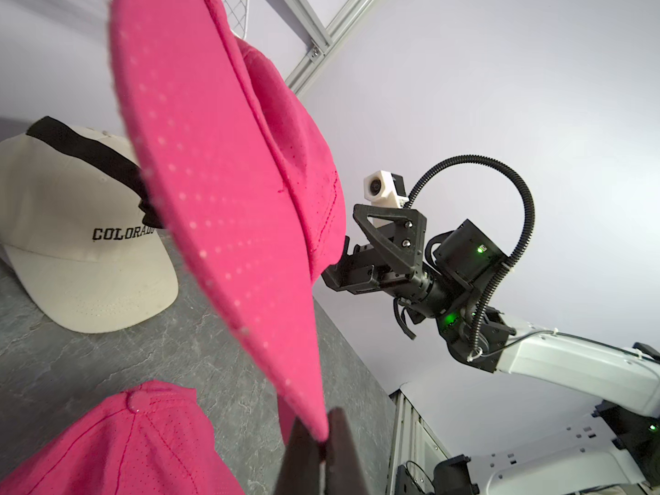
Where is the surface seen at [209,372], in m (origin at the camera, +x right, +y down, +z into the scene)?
(-0.164, 0.159, 0.408)

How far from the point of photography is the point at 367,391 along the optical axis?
695mm

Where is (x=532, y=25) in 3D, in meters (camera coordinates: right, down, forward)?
(0.392, -0.405, 0.635)

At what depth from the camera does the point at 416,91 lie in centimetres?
70.7

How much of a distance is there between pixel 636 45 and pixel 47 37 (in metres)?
0.93

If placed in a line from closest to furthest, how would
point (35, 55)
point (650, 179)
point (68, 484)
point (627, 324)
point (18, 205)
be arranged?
point (68, 484) < point (18, 205) < point (35, 55) < point (650, 179) < point (627, 324)

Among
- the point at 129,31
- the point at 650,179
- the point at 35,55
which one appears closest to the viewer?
the point at 129,31

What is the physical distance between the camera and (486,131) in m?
0.68

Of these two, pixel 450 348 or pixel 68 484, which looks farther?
pixel 450 348

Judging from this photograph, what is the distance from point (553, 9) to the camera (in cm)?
62.3

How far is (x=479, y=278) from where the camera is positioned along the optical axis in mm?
358

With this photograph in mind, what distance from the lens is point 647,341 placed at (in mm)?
659

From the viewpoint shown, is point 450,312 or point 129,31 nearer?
point 129,31

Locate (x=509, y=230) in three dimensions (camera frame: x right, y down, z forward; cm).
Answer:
(38.6, -3.3, 69.9)

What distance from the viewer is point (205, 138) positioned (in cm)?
5.9

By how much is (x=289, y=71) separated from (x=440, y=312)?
2.052ft

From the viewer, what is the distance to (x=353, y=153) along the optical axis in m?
0.76

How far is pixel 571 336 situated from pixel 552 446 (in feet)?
0.49

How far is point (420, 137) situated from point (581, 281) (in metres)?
0.43

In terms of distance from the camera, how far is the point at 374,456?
574mm

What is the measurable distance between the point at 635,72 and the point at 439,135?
0.34m

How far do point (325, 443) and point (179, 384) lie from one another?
14.22 inches

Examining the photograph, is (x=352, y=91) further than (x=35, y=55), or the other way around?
(x=352, y=91)
